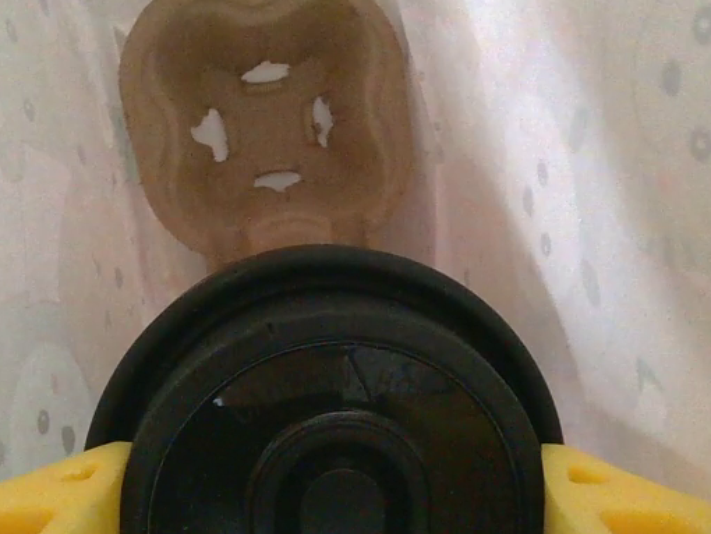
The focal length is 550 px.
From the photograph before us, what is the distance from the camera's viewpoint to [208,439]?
0.081 meters

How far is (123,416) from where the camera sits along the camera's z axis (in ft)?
0.298

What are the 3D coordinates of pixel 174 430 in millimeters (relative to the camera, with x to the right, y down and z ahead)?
(-27, 24, 80)

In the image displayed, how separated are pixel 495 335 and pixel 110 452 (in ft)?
0.222

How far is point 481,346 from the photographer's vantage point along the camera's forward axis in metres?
0.102

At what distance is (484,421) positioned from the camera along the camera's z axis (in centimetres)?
8.6

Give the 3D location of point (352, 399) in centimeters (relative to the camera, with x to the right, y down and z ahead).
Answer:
(-0.1, 2.0, 8.4)

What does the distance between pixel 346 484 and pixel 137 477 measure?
0.031 metres

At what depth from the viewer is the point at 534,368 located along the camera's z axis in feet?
0.331

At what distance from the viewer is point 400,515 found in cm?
8.5

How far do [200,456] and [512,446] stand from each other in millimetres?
48

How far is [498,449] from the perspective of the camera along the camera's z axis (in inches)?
3.41

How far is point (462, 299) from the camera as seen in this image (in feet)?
0.326

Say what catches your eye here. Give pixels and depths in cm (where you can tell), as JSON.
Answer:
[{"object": "brown pulp carrier", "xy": [264, 110]}, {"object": "black-lidded takeout coffee", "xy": [333, 389], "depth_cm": 8.4}]

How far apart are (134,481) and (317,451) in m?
0.027
